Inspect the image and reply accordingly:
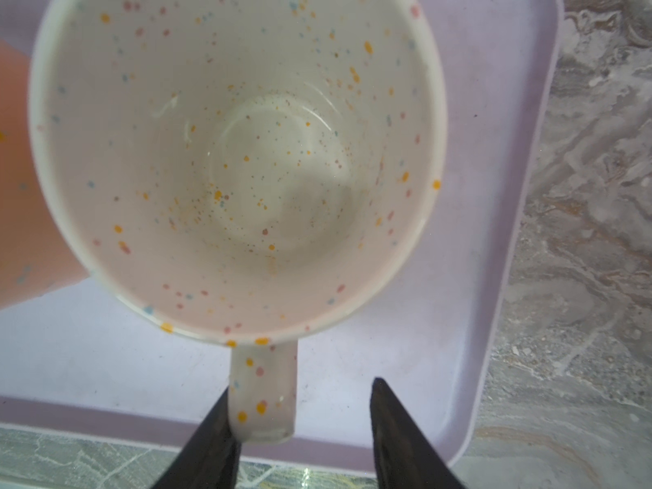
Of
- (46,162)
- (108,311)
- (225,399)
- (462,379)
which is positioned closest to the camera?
(46,162)

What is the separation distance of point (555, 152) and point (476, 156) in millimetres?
48

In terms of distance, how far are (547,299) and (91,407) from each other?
27.9 centimetres

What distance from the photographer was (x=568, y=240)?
0.17 meters

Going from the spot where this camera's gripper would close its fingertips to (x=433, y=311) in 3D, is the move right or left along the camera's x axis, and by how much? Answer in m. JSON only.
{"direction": "right", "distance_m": 0.070}

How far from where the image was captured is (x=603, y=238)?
0.18 m

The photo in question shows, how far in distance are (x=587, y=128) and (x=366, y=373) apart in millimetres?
183

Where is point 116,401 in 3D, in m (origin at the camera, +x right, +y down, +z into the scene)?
(-0.124, 0.086, 0.153)

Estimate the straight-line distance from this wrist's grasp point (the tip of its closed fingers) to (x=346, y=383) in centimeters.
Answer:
8.0

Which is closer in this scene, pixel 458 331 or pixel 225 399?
pixel 225 399

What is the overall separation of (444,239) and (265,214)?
0.336ft

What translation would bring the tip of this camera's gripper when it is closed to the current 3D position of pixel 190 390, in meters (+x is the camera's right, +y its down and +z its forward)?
(-0.074, 0.032, 0.062)

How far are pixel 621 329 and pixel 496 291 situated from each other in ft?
0.31

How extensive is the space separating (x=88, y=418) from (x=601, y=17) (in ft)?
1.17

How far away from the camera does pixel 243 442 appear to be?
7.2 centimetres

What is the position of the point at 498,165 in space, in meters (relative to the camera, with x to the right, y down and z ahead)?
(0.096, -0.042, 0.162)

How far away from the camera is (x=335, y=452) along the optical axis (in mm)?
167

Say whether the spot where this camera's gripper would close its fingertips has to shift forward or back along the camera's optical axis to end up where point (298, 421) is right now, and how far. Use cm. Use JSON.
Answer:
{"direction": "forward", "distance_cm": 7.2}

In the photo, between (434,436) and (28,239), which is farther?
(434,436)

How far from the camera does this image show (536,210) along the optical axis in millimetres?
171

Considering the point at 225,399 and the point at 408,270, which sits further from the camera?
the point at 408,270

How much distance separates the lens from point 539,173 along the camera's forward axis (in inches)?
6.64

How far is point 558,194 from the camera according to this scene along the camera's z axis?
17.1 cm

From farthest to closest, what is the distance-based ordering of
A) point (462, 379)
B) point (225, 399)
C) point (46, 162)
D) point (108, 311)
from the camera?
point (462, 379), point (108, 311), point (225, 399), point (46, 162)

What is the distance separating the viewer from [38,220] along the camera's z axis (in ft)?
0.23

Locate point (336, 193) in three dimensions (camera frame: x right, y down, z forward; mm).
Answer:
(5, -24, 142)

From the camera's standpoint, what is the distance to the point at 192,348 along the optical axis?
0.15 metres
